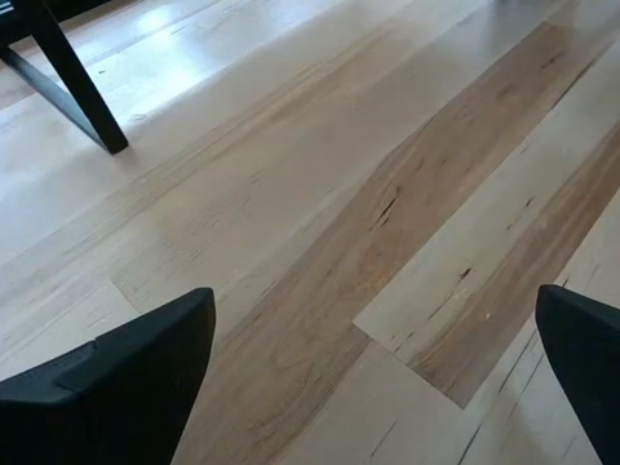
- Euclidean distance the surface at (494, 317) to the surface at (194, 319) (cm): 9.8
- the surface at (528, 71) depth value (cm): 22.2
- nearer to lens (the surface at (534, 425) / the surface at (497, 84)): surface at (534, 425)
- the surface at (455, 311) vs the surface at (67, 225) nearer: surface at (455, 311)
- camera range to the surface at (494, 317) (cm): 13.7
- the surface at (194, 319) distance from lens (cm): 9.5
